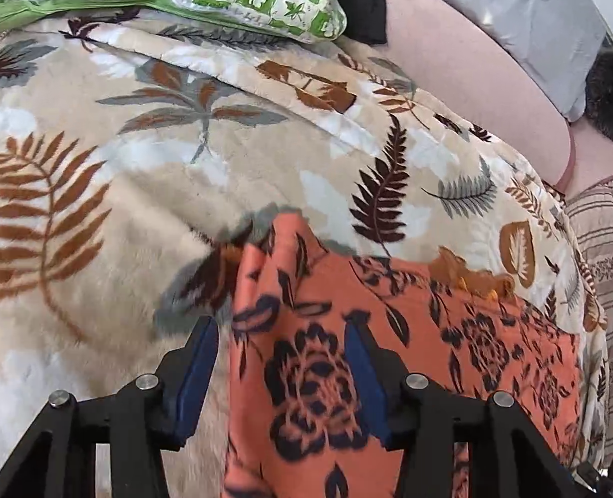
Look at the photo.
From the camera, how far is the point at (357, 425)?
A) 15.0 centimetres B) 8.4 centimetres
A) 15.0 centimetres
What depth does the camera see the point at (274, 106) at?
A) 117.4 centimetres B) 28.6 centimetres C) 57.9 centimetres
B) 28.6 centimetres
I need to know if the point at (244, 453) is closer than 6 centimetres to the camera.
A) Yes B) No
B) No
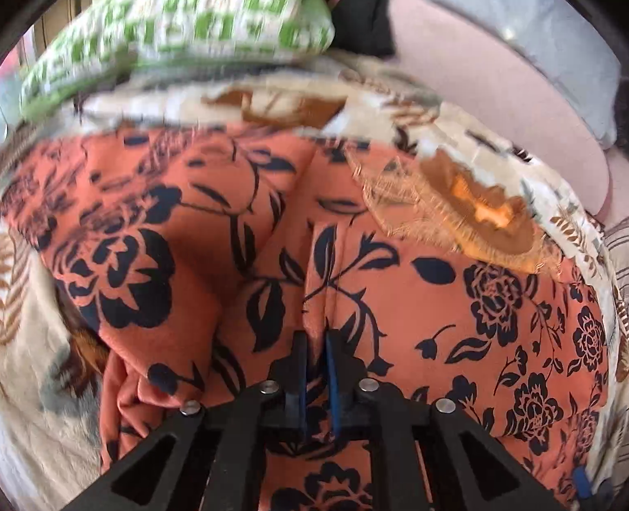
From the camera, how far is the point at (253, 122)?
A) 17.3 centimetres B) 8.0 centimetres C) 3.7 centimetres D) 37.6 centimetres
A) 17.3 centimetres
What depth does the camera see the point at (337, 187) at?
A) 35.7 centimetres B) 7.9 centimetres C) 16.8 centimetres D) 75.6 centimetres
C) 16.8 centimetres
I need to know if the point at (277, 99) is closer than 11 centimetres to the camera.
A) No B) Yes
A) No
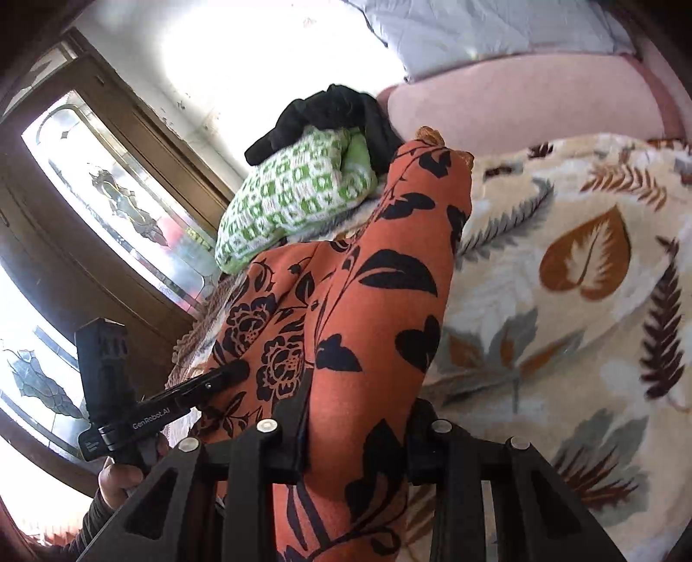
From the camera, how far is the point at (218, 186)?
A) 224.5 centimetres B) 472.2 centimetres C) 993.1 centimetres D) 106.8 centimetres
D) 106.8 centimetres
What depth does the camera see the point at (373, 183) at?
A) 50.5 centimetres B) 35.3 centimetres
A) 50.5 centimetres
I need to know if the point at (139, 356) is closer than 200 centimetres to the camera.
A) No B) Yes
B) Yes
